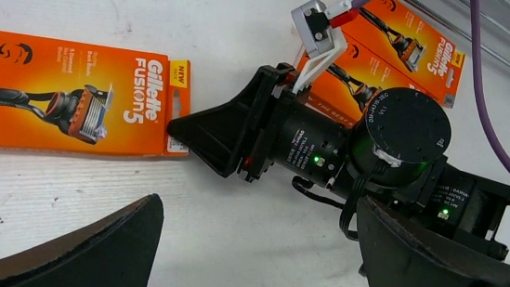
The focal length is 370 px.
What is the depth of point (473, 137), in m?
0.538
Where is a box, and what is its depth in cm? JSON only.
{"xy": [53, 95], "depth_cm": 30.7}
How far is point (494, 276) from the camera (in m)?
0.069
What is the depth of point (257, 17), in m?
0.429
